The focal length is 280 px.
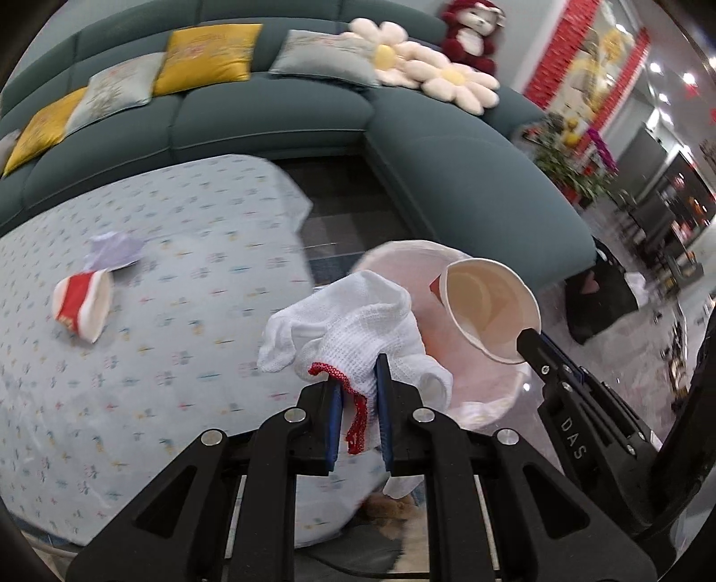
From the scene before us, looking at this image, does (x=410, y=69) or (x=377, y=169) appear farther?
(x=410, y=69)

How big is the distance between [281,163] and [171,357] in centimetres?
113.1

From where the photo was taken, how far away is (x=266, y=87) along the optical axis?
739 millimetres

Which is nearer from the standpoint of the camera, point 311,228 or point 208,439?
point 208,439

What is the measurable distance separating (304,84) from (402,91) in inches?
18.30

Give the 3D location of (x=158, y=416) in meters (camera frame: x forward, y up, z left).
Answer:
(0.202, -0.125, 0.201)

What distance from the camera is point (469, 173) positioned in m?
0.672

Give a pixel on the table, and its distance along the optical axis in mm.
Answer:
(157, 358), 231 mm

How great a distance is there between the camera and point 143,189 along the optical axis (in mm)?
350

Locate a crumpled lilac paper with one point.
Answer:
(114, 251)

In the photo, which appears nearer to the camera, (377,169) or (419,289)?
(419,289)

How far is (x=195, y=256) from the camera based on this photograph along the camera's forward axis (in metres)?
0.308

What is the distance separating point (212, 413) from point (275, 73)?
1.119 metres

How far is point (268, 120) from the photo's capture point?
2.398 feet

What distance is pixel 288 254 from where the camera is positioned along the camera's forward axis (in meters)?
0.343

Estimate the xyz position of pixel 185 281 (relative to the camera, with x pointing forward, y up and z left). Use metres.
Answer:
(0.287, 0.012, 0.210)

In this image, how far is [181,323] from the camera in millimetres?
260

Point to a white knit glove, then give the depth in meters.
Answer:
[354,323], 0.117 meters

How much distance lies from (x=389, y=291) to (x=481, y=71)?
193.3cm

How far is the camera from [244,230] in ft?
1.139
